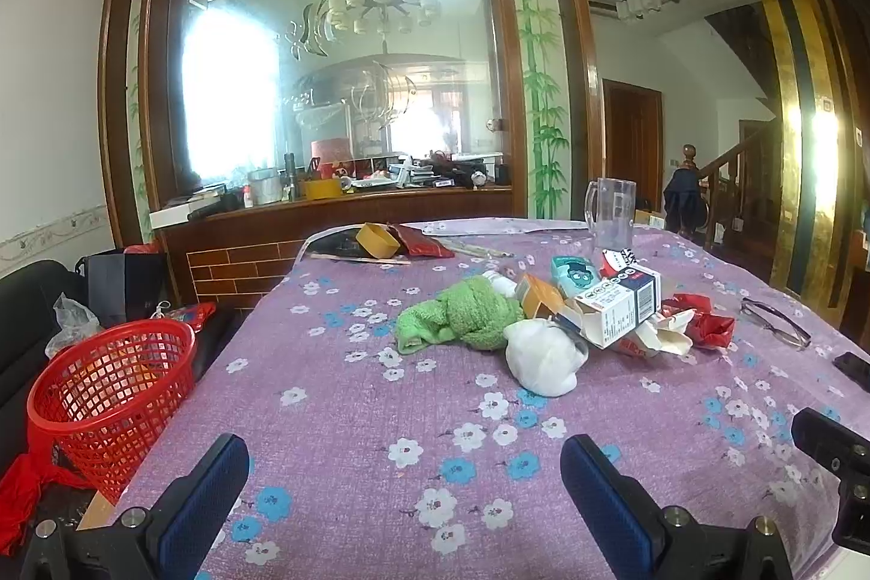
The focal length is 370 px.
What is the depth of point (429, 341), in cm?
35.1
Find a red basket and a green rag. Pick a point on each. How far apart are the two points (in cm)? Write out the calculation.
Red basket: pixel (113, 390), depth ≈ 35.3 cm
Green rag: pixel (469, 311), depth ≈ 32.1 cm
Difference across the image ≈ 43.5 cm
Depth difference = 35.3 - 32.1 = 3.2 cm
Total distance = √(difference across the image² + depth difference²) = √(43.5² + 3.2²) = 43.6 cm
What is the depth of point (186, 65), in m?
0.995
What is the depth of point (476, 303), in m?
0.318
